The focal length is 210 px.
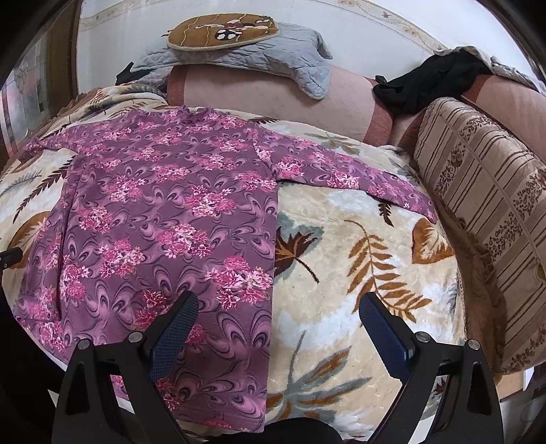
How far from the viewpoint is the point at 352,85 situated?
1.713ft

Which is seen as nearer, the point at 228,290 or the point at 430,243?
the point at 228,290

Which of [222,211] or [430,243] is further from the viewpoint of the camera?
[430,243]

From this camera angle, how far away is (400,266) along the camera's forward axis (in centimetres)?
27.1

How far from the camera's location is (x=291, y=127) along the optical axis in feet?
1.689

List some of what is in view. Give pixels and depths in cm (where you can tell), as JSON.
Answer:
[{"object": "pink bolster", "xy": [266, 98], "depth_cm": 53.8}, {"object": "grey quilt", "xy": [259, 54], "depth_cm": 41.0}, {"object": "striped cushion", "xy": [484, 205]}, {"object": "brown cushion", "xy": [222, 31]}]

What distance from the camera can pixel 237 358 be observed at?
0.158 meters

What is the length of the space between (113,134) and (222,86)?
354mm

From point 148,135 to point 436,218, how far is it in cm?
70.0

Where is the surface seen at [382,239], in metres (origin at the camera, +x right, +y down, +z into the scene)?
(0.162, 0.009, 0.296)

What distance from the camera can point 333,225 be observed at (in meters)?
0.293

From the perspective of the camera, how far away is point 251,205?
0.885 ft

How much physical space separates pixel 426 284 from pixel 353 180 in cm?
22.0

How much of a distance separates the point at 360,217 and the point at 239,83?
52.5 cm

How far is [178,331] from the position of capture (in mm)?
84

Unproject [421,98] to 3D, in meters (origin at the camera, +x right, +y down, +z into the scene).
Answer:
(0.466, -0.434, 0.452)

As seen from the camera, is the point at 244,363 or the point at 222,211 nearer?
the point at 244,363

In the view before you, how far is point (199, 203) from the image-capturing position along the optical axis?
27.1 centimetres
